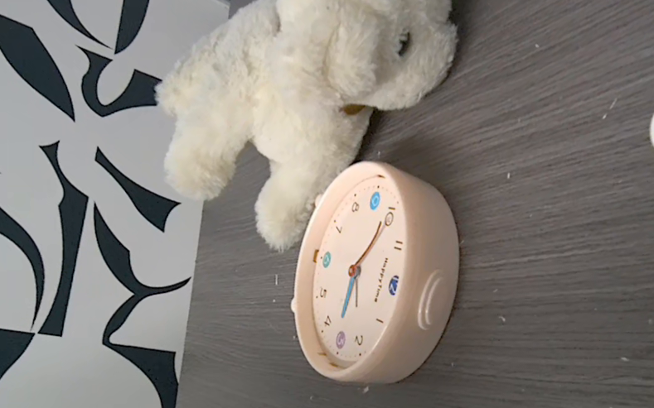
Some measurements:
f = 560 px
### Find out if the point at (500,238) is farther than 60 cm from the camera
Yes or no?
no

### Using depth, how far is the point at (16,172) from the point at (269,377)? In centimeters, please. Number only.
40.3

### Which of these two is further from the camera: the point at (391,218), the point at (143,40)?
point at (143,40)

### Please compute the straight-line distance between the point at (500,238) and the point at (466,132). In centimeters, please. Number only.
6.9

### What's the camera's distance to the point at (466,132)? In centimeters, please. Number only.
32.3

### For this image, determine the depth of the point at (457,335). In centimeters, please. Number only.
28.7

